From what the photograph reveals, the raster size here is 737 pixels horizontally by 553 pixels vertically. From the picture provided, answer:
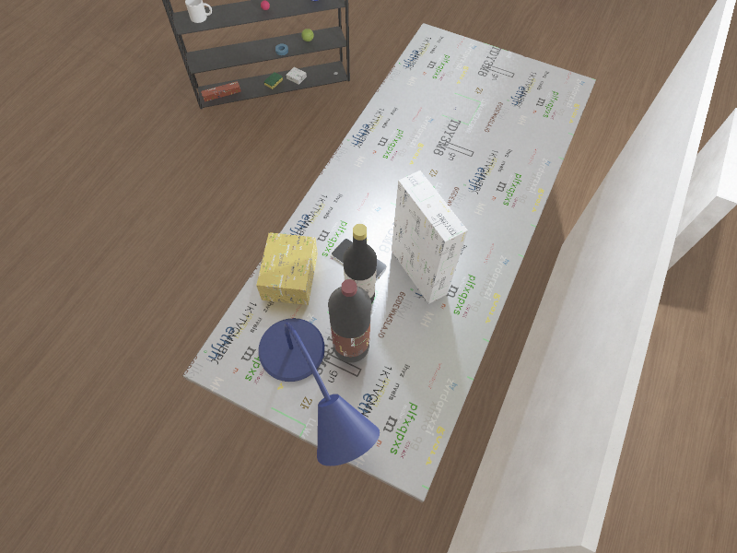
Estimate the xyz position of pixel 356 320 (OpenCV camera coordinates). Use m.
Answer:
(-0.023, 0.087, 1.061)

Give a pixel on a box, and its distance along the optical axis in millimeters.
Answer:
(287,268), 1292 millimeters

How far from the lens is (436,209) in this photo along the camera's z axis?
1121 mm

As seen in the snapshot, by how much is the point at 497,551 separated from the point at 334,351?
0.570 metres

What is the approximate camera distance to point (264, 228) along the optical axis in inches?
99.11

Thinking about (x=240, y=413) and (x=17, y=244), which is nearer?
(x=240, y=413)

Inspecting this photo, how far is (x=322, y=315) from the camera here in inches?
52.13

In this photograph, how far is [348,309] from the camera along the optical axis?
1042mm

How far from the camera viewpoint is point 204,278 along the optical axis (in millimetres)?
2384

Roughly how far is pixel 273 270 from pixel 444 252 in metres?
0.425

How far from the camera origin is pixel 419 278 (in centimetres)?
131.8

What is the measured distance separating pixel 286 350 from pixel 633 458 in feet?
5.022

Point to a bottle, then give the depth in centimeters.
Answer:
[350,321], 105.9 centimeters

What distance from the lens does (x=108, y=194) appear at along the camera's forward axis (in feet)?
8.523

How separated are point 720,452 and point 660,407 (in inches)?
10.17

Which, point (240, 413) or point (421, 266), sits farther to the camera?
point (240, 413)

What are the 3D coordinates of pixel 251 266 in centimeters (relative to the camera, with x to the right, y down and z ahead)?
(-52.8, -4.4, 241.7)

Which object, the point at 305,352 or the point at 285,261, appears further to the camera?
the point at 285,261

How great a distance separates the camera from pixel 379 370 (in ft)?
4.129
